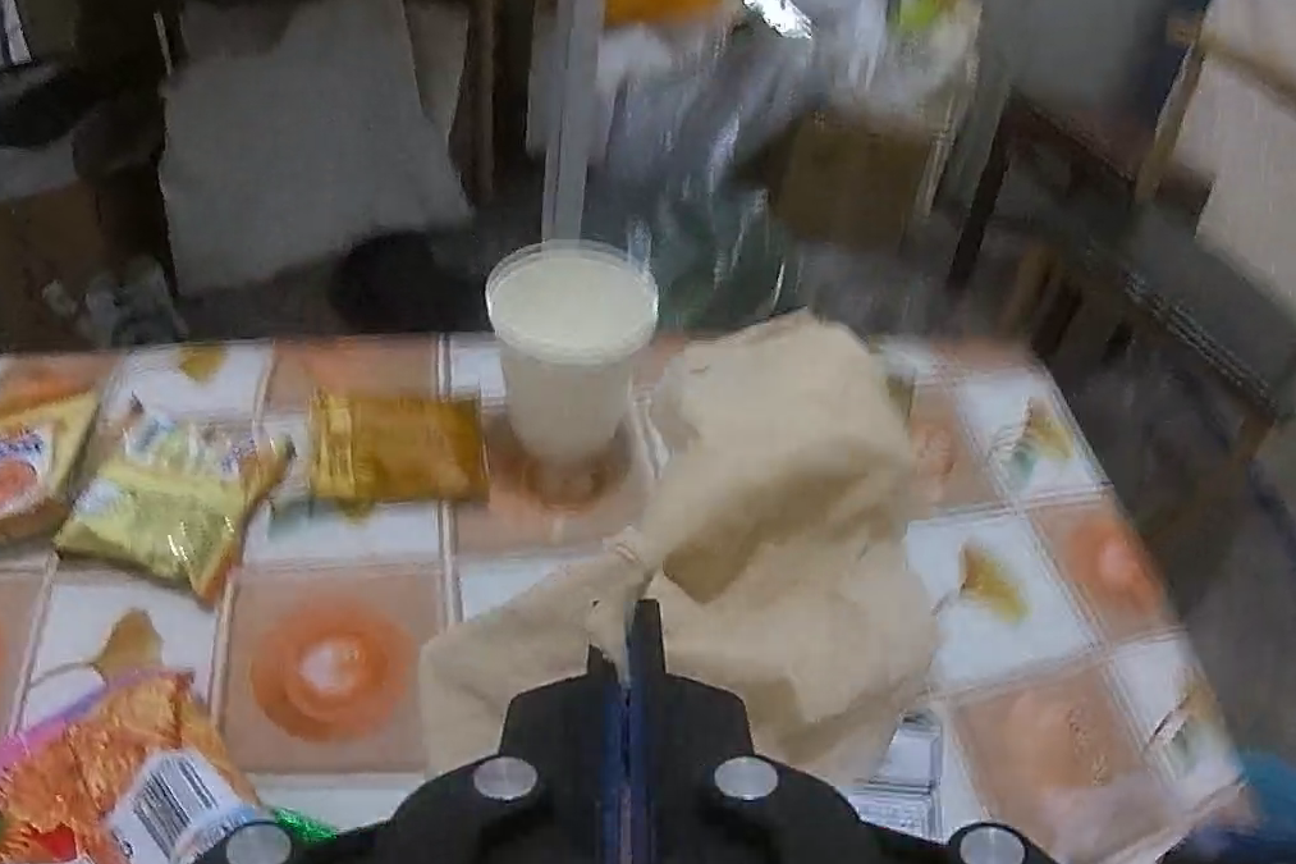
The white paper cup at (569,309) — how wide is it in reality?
Approx. 6.6 cm
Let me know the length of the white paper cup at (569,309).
Approx. 10.3 cm
